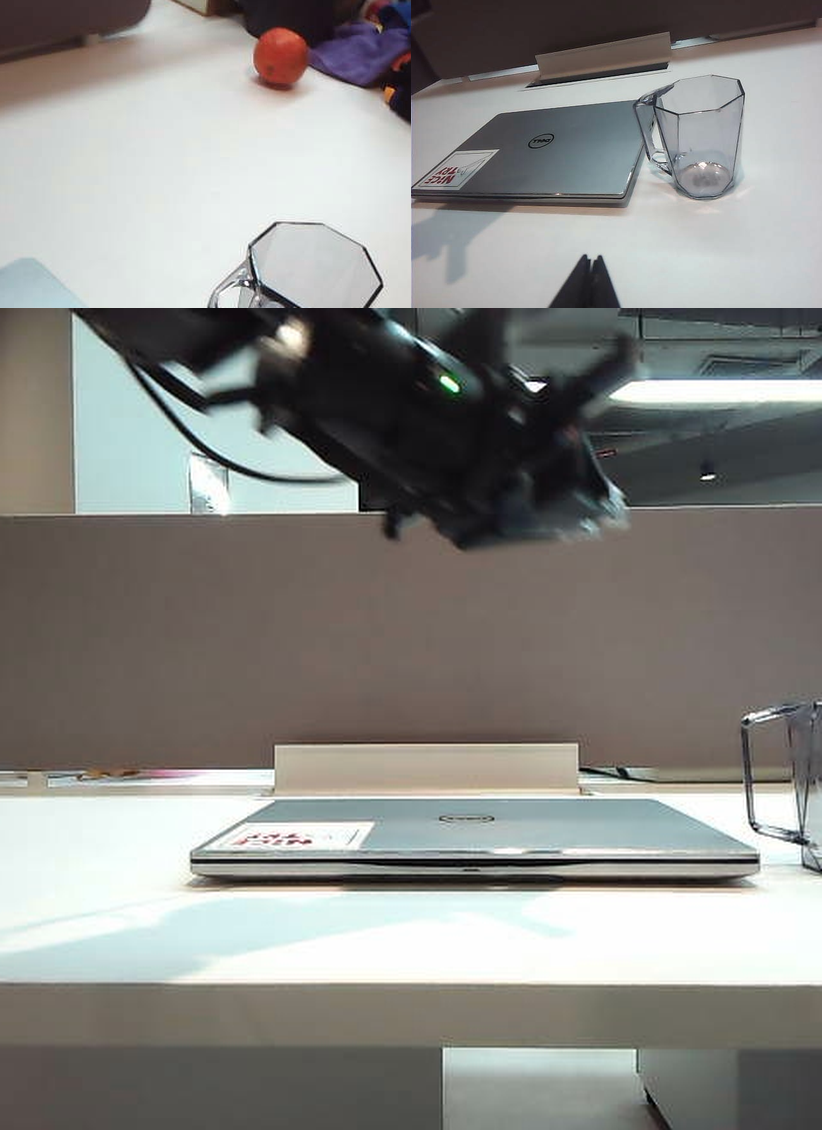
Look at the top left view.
A string stretched from the orange at (281,56) to pixel (398,246) would measure 12.8 inches.
The camera depth at the orange at (281,56) is 28.3 inches.
The z-distance from the camera to pixel (103,0) is 29.0 inches.
The additional distance from the camera to pixel (67,49), beyond pixel (398,246), is 10.3 inches.
The camera is separated from pixel (275,96) by 28.7 inches.
In camera coordinates, pixel (147,305) has a depth of 15.4 inches.
